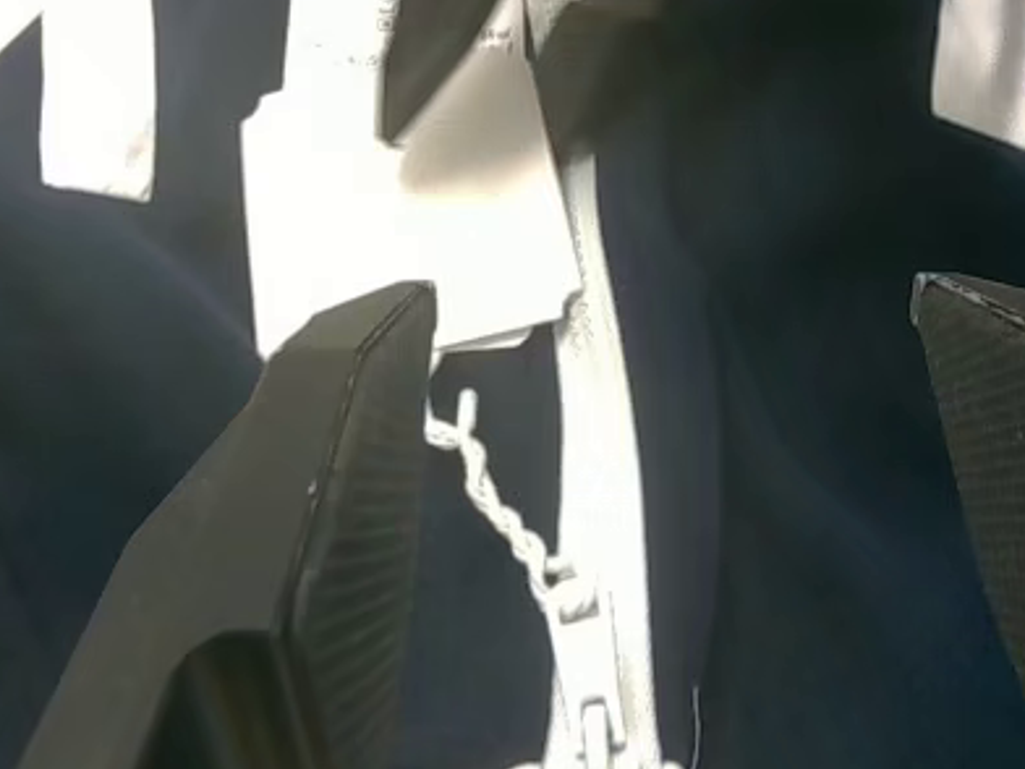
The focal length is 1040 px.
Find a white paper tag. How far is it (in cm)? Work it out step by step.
Position in the image: (356, 215)
Opposite edges: (243, 149), (544, 138)
Span in the image = √((544 - 243)² + (149 - 138)²) = 301 px
Real span ≈ 7.1 cm
Depth = focal length · real span / span in the image = 1040 · 7.1 / 301 = 24.5 cm
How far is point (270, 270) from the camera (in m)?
0.229
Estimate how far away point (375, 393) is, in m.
0.081
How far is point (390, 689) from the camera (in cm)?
7.9
